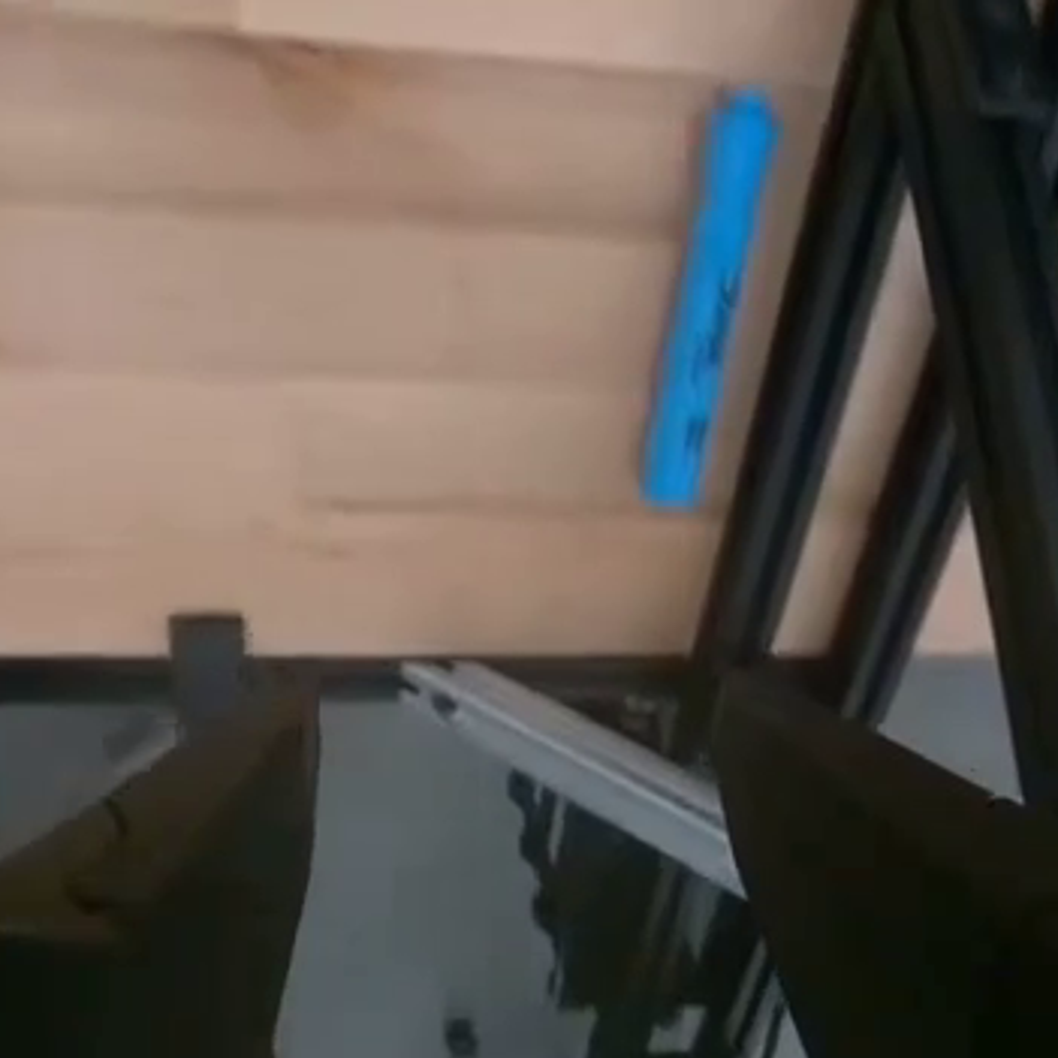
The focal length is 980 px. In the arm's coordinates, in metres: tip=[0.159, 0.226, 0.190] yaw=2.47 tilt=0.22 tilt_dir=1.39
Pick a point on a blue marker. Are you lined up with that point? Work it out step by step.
Blue marker: at (736, 155)
Going straight down, the gripper lands at: (395, 251)
Gap right in the image ≈ 0.095 m
Gap up in the image ≈ 0.025 m
Image right, in the arm's axes = (cos(yaw), sin(yaw)) = (cos(2.47), sin(2.47)) = (-0.783, 0.622)
Image up, in the arm's axes = (-sin(yaw), cos(yaw)) = (-0.622, -0.783)
Move = gap right × image right + gap up × image up = 0.095 × (-0.783, 0.622) + 0.025 × (-0.622, -0.783) = (-0.090, 0.040) m
New position = tip + move = (0.159, 0.226) + (-0.090, 0.040) = (0.069, 0.266) m
Length of the move = √((-0.090)² + 0.040²) = 0.098 m
Lined up (within 0.02 m)? 0.098 ≥ 0.02, so no
